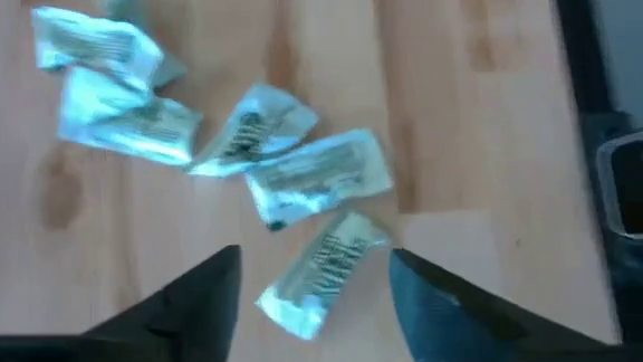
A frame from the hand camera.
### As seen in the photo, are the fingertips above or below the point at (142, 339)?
Above.

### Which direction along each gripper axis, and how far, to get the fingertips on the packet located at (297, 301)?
Left by 0.3 inches, down by 1.3 inches, forward by 1.2 inches.

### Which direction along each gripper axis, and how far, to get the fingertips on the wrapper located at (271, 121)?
Left by 0.7 inches, up by 1.3 inches, forward by 3.0 inches.

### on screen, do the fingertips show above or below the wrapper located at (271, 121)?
Below.

